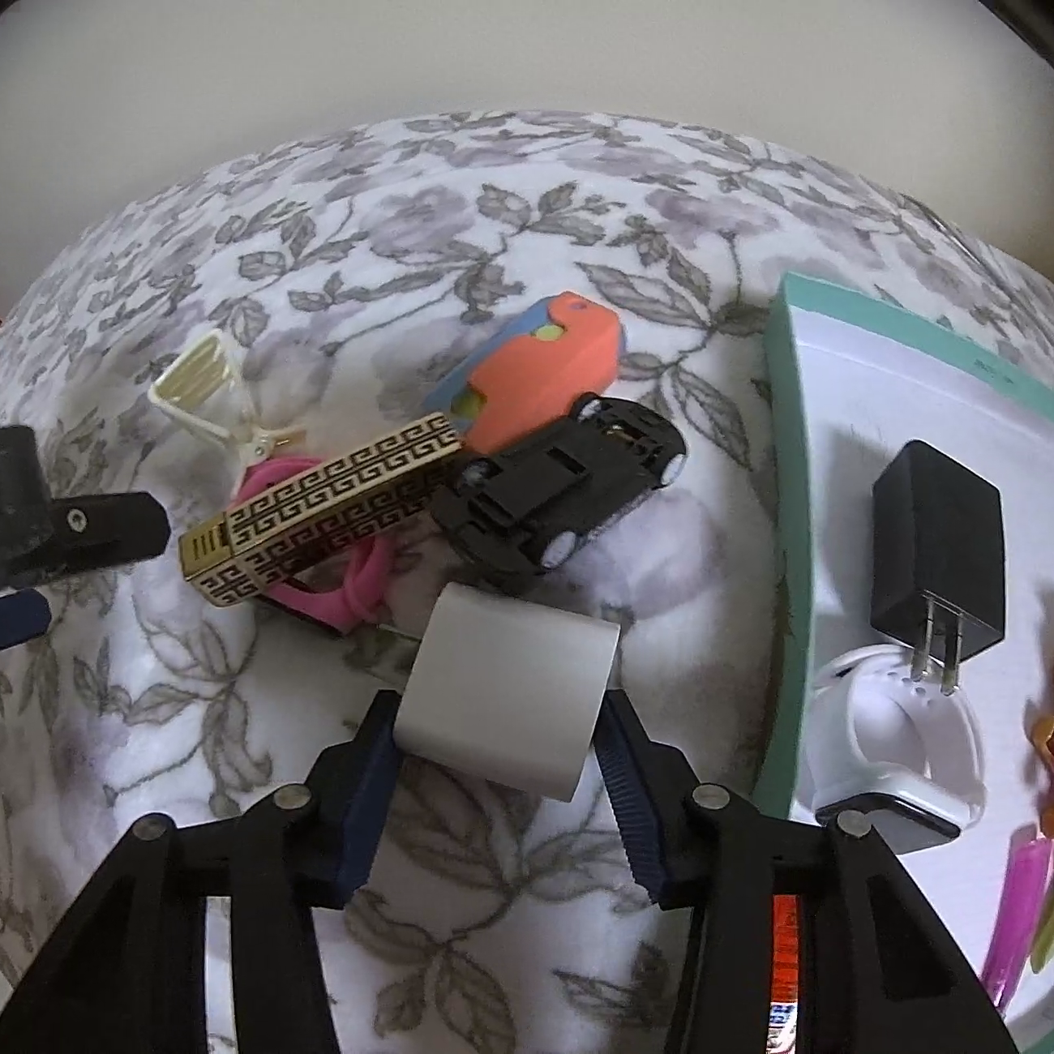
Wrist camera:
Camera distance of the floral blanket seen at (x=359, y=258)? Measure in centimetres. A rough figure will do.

21cm from the camera.

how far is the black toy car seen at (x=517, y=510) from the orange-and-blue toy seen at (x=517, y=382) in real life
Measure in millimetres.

Estimated: 49mm.

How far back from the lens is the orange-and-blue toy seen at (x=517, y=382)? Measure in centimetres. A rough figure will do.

Depth: 14cm.

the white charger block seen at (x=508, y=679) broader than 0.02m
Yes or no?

yes

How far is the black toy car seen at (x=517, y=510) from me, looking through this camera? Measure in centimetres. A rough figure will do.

About 11cm.

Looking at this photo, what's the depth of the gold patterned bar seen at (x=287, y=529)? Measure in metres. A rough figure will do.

Somewhere near 0.11m.

